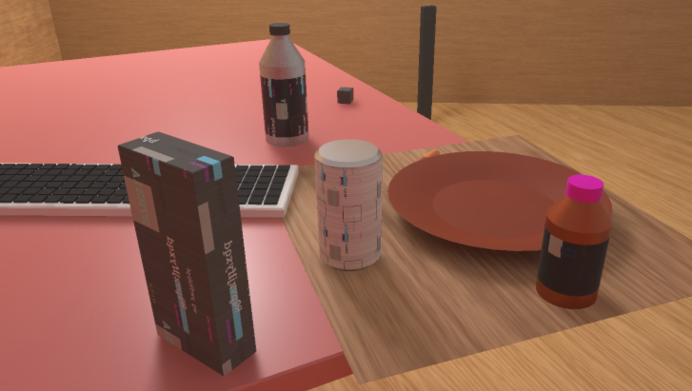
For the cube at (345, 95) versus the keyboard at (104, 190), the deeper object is the cube.
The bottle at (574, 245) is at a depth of 51 cm.
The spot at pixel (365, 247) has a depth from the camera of 59 cm.
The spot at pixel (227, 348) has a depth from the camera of 47 cm.
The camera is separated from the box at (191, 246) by 43 cm.
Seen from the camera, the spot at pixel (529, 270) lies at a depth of 60 cm.
